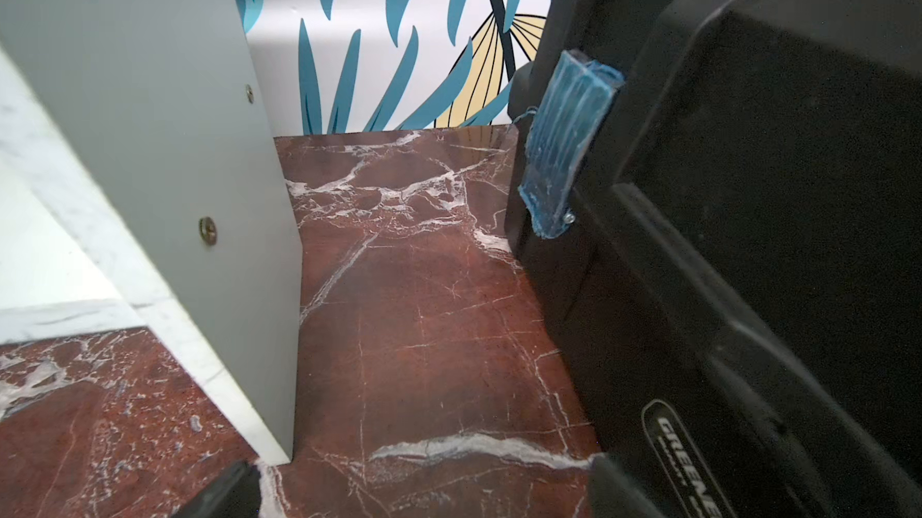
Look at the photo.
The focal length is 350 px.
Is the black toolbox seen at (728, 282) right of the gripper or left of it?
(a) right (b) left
a
